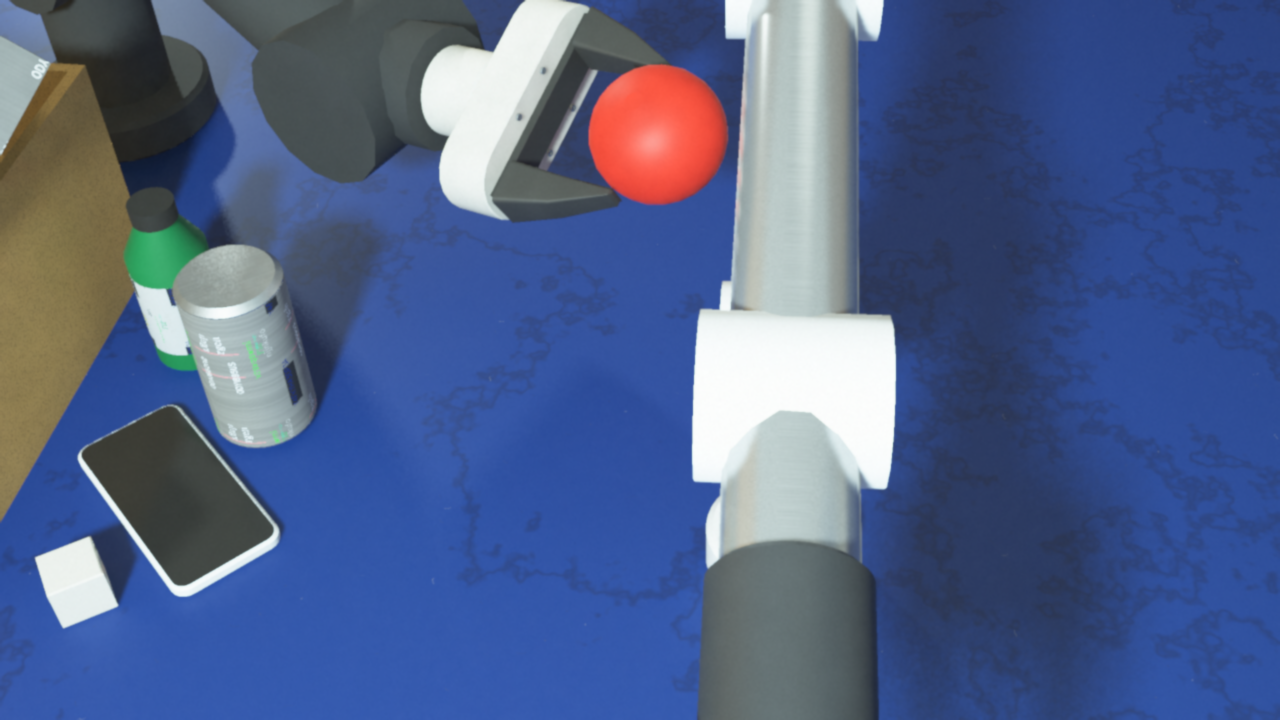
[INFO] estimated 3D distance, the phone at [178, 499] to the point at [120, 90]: 40.6 centimetres
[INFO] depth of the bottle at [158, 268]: 96.3 centimetres
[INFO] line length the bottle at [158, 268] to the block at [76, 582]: 21.3 centimetres
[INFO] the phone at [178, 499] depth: 93.3 centimetres
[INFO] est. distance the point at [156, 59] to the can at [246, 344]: 39.5 centimetres
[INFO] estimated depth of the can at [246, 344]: 90.6 centimetres
